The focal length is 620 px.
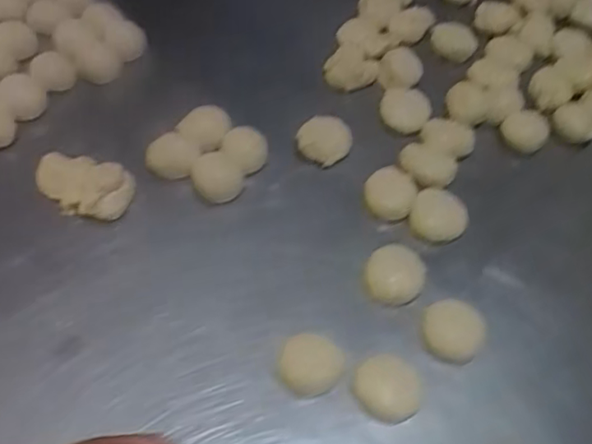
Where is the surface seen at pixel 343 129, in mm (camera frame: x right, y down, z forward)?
(46, -90, 605)

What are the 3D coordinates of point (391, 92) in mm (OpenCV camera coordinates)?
(102, -137, 657)

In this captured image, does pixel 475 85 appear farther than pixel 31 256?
Yes

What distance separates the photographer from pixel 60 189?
55.5 cm

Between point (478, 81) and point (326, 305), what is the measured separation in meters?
0.31

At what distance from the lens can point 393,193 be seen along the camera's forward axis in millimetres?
574

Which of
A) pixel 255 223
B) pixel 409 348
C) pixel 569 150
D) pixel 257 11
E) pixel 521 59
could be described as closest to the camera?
pixel 409 348

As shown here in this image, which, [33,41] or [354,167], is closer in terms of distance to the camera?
[354,167]

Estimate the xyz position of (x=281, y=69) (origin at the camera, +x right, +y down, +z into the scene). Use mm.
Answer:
(-24, -257, 1046)

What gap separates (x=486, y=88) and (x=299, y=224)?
0.26 metres

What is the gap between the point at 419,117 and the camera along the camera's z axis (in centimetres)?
63.4

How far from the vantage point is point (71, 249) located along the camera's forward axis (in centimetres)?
53.5

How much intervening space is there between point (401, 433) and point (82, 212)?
1.063 feet

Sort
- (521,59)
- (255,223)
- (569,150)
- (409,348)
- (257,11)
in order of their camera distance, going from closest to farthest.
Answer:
(409,348) < (255,223) < (569,150) < (521,59) < (257,11)

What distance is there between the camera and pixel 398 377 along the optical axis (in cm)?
46.5

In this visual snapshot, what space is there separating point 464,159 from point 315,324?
23.6 cm

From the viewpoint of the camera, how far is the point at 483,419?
0.49 meters

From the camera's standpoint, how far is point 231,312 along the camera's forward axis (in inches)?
19.93

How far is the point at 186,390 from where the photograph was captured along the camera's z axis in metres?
0.47

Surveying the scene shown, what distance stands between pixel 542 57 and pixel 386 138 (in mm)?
233

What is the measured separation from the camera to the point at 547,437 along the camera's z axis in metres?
0.50

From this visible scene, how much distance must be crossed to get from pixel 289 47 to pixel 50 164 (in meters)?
0.57
